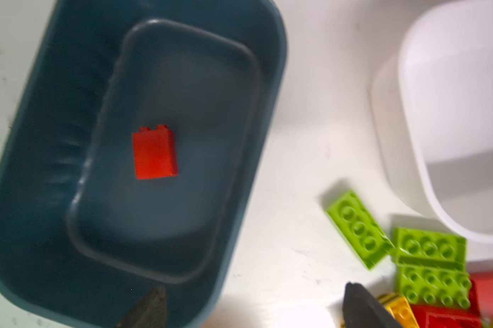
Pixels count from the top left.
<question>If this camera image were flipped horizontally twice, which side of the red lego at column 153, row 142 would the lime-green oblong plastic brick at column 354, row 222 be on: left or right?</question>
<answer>right</answer>
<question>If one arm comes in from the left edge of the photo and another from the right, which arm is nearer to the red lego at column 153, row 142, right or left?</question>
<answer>left</answer>
